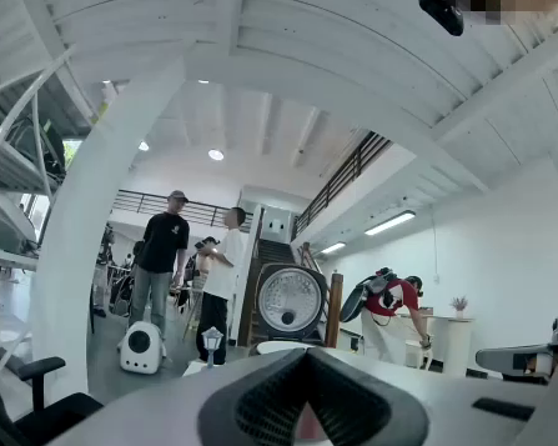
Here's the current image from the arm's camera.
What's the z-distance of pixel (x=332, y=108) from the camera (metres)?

1.4 m

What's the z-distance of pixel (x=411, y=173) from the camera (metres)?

1.9 m

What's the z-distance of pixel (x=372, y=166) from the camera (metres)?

2.5 m

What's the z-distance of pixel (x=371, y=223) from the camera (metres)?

3.5 m

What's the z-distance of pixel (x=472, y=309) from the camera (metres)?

1.4 m

